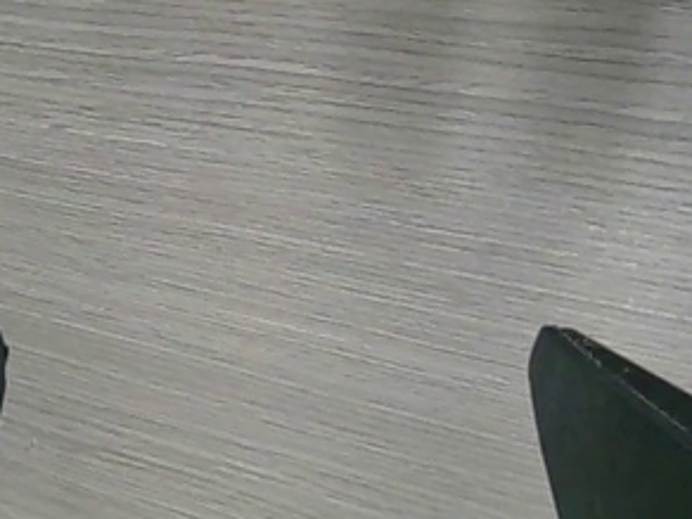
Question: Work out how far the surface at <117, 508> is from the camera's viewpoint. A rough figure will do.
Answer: The depth is 36 centimetres.

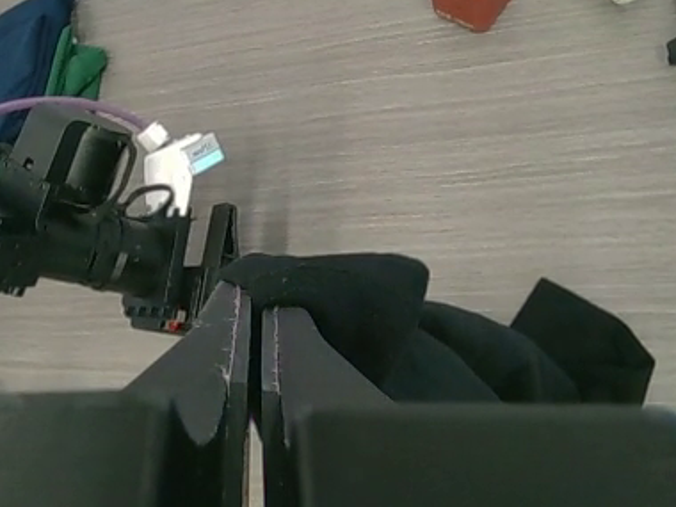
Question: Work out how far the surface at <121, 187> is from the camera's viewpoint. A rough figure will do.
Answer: The depth is 48 centimetres.

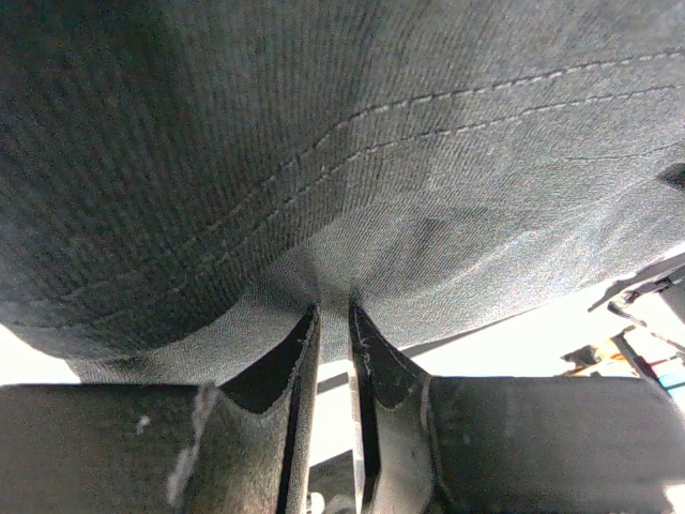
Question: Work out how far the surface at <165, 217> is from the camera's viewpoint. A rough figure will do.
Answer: The depth is 6 centimetres.

